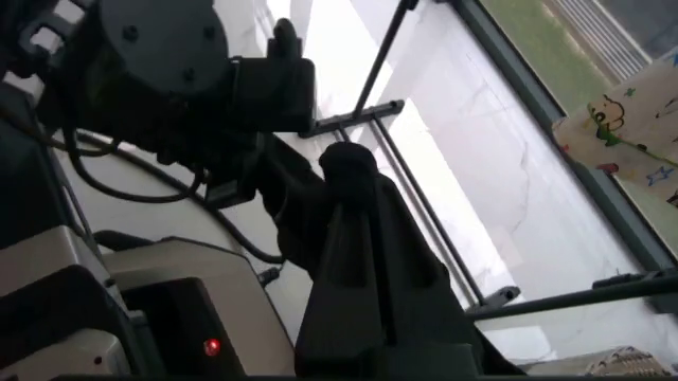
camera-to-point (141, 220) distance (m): 0.884
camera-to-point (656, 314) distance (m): 1.212
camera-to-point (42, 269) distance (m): 0.353
